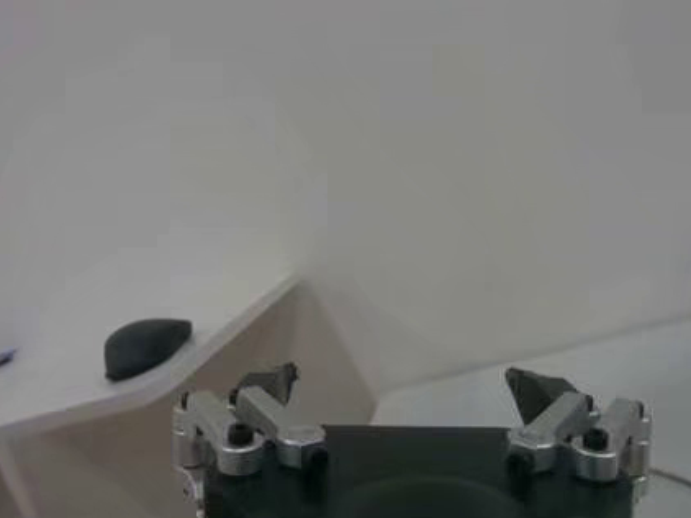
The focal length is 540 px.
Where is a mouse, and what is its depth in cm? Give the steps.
Location: (148, 340)
Opposite edges: (105, 361), (191, 324)
Size in pixels = sqrt((191 - 105)**2 + (361 - 324)**2) = 94 px
Actual size ~ 8.7 cm
Depth = focal length * actual size / size in pixels = 540 * 8.7 / 94 = 50.0 cm
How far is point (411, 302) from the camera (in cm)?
73.5
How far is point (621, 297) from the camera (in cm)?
68.3
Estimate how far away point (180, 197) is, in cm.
75.6
